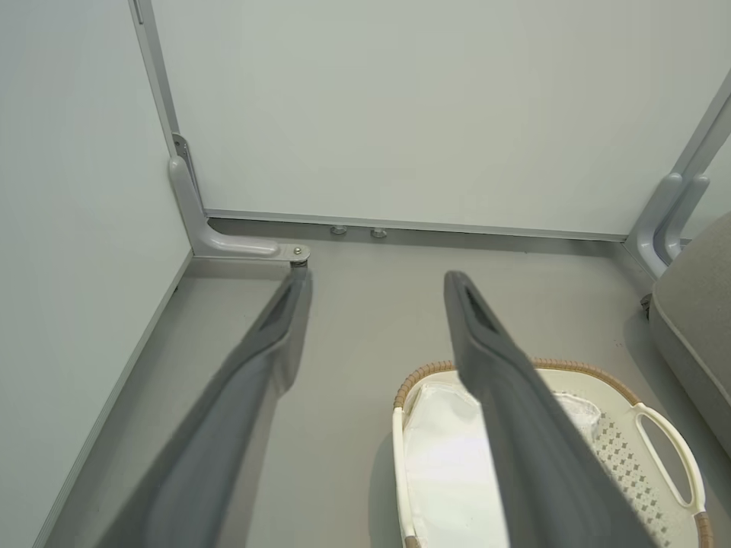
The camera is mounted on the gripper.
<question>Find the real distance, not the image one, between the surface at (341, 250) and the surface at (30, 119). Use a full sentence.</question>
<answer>The distance of the surface at (341, 250) from the surface at (30, 119) is about 57.2 cm.</answer>
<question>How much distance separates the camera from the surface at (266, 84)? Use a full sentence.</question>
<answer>Looking through the camera, the surface at (266, 84) is about 59.6 cm away.</answer>
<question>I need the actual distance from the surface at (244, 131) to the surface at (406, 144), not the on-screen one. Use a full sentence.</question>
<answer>In the real scene, the surface at (244, 131) and the surface at (406, 144) are separated by 29.0 cm, point to point.</answer>
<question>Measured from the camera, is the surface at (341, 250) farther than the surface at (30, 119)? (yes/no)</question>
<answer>yes</answer>
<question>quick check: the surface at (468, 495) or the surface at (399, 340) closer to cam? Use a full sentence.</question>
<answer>In this photo, of the surface at (468, 495) and the surface at (399, 340), the one closer to the camera is the surface at (468, 495).</answer>
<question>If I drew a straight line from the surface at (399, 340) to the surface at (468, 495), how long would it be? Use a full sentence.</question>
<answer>The straight-line distance between the surface at (399, 340) and the surface at (468, 495) is 27.1 cm.</answer>
